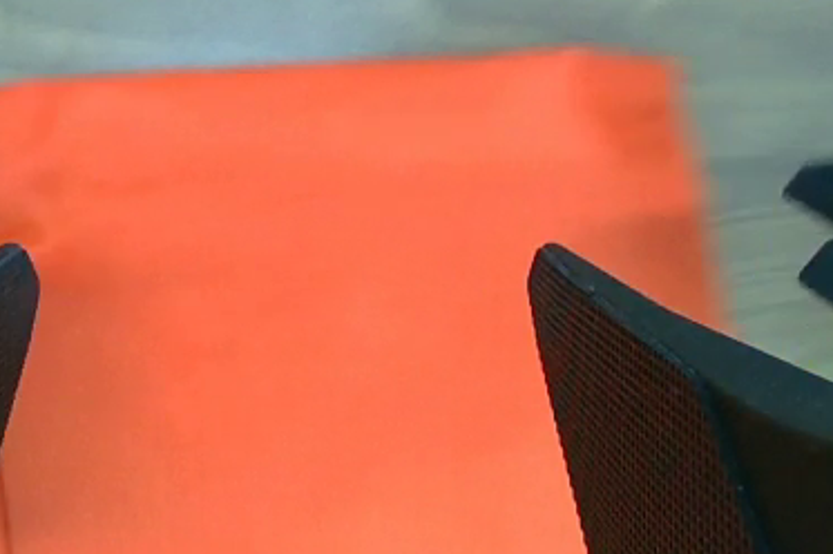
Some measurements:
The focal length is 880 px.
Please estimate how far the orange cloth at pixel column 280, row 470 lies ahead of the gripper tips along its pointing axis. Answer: Approximately 1.1 cm.
